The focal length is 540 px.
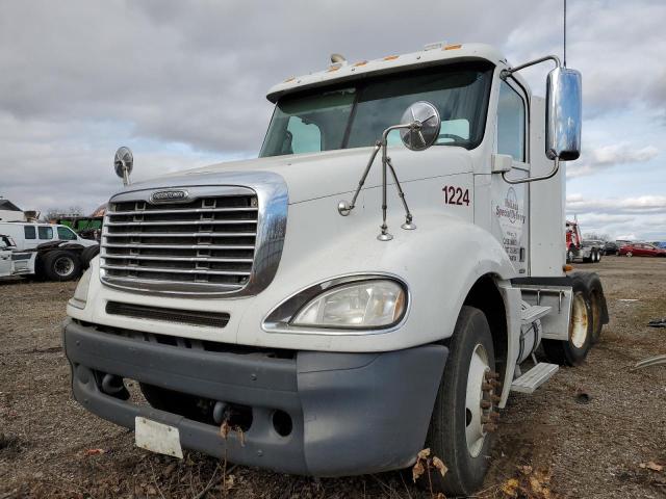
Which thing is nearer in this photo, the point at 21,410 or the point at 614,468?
the point at 614,468

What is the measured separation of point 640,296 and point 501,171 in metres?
10.5

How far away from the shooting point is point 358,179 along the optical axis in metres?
2.80

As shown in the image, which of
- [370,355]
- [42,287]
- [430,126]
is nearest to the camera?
[370,355]

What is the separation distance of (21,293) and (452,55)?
13.3 metres

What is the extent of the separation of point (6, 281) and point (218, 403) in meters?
18.0

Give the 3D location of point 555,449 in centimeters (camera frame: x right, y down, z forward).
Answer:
(139, 126, 339)

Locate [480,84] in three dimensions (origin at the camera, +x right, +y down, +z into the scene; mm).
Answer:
(1028, -1151, 3773)

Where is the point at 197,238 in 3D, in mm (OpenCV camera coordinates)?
(-648, -52, 2578)

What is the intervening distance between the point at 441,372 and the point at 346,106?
94.6 inches

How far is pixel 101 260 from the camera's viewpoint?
3135 mm

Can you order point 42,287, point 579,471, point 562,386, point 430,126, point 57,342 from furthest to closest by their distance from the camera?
point 42,287
point 57,342
point 562,386
point 579,471
point 430,126

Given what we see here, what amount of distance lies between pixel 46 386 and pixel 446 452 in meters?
3.96

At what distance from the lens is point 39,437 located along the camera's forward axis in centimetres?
369

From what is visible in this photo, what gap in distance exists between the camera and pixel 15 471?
315 cm

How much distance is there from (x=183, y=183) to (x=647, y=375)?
4.68 meters

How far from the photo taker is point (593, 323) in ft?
20.3

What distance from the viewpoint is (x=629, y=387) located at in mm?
4777

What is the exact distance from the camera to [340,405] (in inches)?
82.7

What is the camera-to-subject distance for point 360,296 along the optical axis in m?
2.21

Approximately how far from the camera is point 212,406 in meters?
2.76

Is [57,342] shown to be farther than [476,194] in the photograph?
Yes

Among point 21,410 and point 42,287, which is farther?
point 42,287
